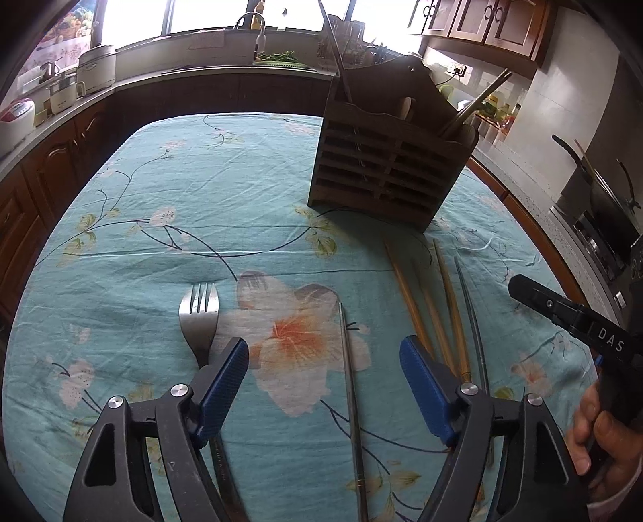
[INFO] the metal chopstick at (351,385) z distance from camera: 0.163 m
[INFO] the spot at (288,343) farther than the spot at (198,378) by: 0.094 m
[INFO] further back: the spot at (357,423) or the spot at (308,316): The spot at (308,316)
[INFO] the spot at (322,322) range from camera: 0.190 m
[INFO] the spot at (207,162) vs the spot at (444,145) farther: The spot at (207,162)
